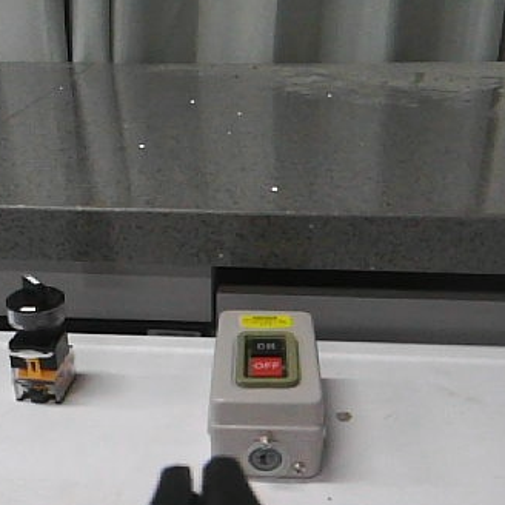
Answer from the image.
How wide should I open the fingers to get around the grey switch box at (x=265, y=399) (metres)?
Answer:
0.055
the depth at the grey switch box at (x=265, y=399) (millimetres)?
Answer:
374
